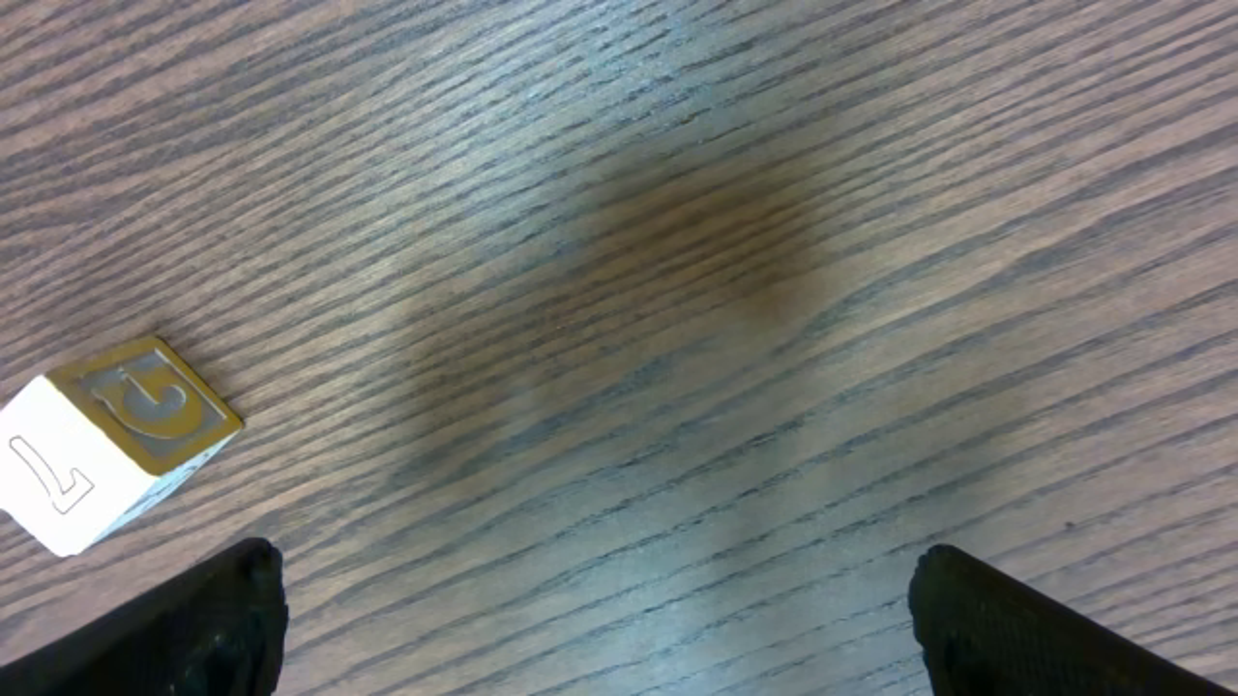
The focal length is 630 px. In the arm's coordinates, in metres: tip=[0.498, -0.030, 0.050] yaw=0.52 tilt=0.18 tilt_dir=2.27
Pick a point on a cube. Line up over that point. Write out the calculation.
Cube: at (113, 426)
Going straight down, the gripper lands at: (621, 436)
Error right in the image ~ -0.100 m
Error up in the image ~ 0.011 m
Image right, in the arm's axes = (cos(yaw), sin(yaw)) = (cos(0.52), sin(0.52)) = (0.868, 0.497)
Image up, in the arm's axes = (-sin(yaw), cos(yaw)) = (-0.497, 0.868)
Move = error right * image right + error up * image up = -0.100 * (0.868, 0.497) + 0.011 * (-0.497, 0.868) = (-0.092, -0.040) m
New position = tip + move = (0.498, -0.030) + (-0.092, -0.040) = (0.406, -0.070) m
Length of the move = sqrt((-0.092)**2 + (-0.040)**2) = 0.100 m
Lined up before moving (within 0.02 m)? 0.100 >= 0.02, so no
